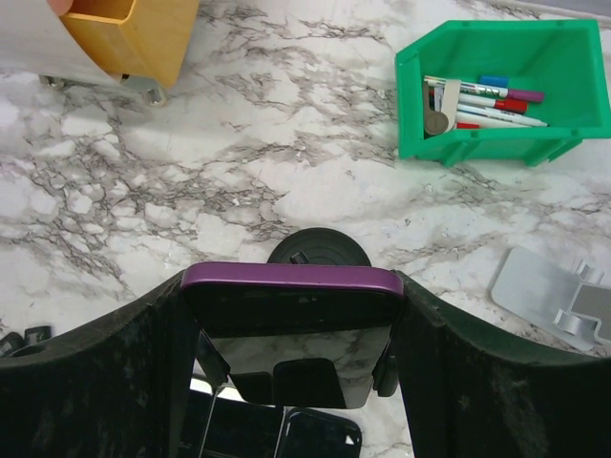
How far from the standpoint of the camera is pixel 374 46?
437 millimetres

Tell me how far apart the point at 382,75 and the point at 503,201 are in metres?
0.20

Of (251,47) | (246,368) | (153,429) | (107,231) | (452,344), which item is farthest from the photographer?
(251,47)

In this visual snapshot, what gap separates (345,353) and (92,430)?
95 mm

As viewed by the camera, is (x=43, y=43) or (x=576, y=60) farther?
(x=576, y=60)

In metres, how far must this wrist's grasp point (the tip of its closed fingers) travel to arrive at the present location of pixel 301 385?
0.06

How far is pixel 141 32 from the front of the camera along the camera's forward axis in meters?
0.27

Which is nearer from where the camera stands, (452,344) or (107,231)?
(452,344)

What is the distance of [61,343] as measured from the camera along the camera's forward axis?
7.8cm

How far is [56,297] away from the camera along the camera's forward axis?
1.293 ft

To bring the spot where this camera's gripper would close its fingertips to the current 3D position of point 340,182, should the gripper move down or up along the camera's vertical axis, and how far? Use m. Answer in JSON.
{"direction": "up", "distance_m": 0.073}

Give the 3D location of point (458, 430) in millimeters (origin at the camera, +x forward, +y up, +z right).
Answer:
(76, -41, 31)

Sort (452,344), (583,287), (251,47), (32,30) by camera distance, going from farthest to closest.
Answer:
(251,47) → (583,287) → (32,30) → (452,344)

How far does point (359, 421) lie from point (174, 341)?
0.31 metres

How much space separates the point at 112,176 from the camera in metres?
0.42

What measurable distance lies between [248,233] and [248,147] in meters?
0.10

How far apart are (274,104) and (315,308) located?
1.149ft

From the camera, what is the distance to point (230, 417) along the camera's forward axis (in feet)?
1.18

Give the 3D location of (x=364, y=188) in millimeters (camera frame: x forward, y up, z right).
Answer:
(407, 47, 61)

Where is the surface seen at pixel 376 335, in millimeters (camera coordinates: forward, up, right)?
(136, -38, 25)

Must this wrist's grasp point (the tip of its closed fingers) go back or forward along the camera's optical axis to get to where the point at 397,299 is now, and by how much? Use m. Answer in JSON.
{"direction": "back", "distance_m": 0.030}

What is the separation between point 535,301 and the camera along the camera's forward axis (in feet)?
1.24

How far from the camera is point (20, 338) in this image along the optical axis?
380mm

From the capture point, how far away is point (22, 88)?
1.436 feet

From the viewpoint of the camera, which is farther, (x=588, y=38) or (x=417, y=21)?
(x=417, y=21)

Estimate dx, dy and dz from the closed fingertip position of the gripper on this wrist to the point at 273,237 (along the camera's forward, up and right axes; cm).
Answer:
(25.1, 1.4, -3.1)

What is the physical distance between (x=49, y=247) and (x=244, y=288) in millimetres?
390
